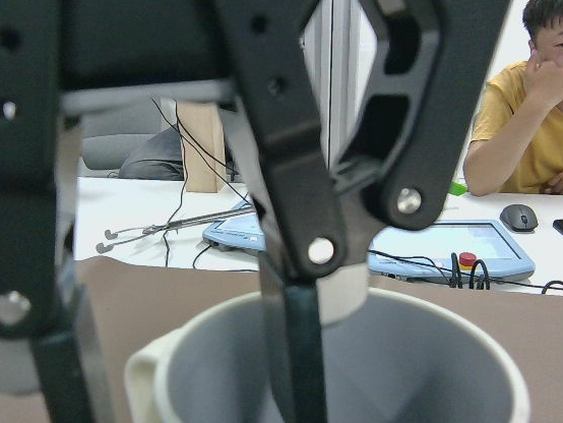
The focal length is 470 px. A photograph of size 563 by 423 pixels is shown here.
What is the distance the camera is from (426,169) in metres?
0.095

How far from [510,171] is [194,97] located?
1245mm

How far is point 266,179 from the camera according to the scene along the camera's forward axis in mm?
84

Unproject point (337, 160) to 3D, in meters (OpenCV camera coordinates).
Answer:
(0.013, -0.012, 0.108)

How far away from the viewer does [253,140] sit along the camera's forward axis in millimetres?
80

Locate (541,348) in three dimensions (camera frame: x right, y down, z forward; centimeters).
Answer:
(29.0, 15.3, 52.4)

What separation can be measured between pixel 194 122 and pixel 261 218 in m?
1.199

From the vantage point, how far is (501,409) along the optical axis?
116 millimetres

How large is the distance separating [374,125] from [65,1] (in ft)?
0.207

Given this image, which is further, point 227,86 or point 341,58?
point 341,58

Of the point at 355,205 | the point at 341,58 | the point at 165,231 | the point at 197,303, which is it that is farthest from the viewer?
the point at 165,231

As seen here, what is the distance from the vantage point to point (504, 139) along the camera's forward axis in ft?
3.737

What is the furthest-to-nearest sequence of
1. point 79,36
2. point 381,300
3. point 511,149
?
point 511,149, point 381,300, point 79,36

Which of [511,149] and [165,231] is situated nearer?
[165,231]

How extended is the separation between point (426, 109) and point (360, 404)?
102mm

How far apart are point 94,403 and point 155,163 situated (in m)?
1.445

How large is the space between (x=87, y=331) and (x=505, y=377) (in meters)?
0.099

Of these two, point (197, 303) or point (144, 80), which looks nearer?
point (144, 80)

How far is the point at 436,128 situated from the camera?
92 millimetres

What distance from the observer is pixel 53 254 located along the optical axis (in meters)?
0.073

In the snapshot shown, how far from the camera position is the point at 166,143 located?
1.529 m

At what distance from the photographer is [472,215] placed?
1130 millimetres

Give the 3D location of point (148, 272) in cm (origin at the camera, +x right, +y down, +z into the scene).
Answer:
(-19.7, 9.0, 70.2)
